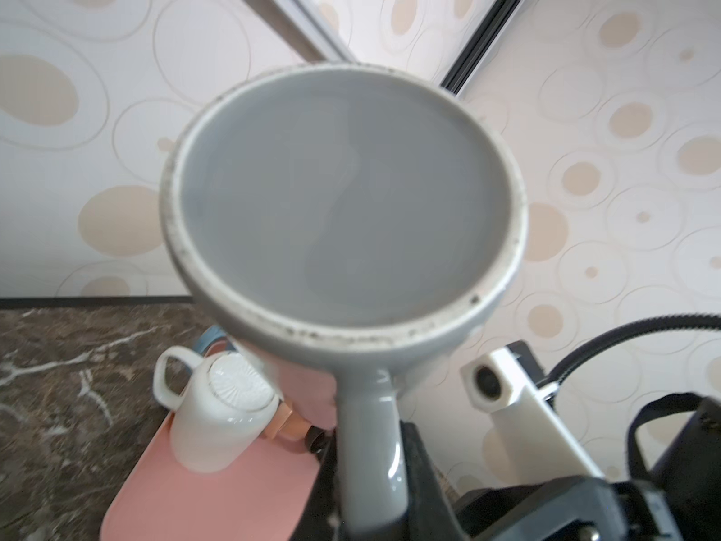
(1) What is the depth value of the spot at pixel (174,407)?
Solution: approximately 0.344 meters
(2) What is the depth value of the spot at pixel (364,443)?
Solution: approximately 0.060 meters
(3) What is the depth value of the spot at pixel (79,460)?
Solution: approximately 0.279 meters
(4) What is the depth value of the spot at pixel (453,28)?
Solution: approximately 0.564 meters
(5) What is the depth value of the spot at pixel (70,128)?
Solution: approximately 0.320 meters
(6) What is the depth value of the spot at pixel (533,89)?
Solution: approximately 0.575 meters
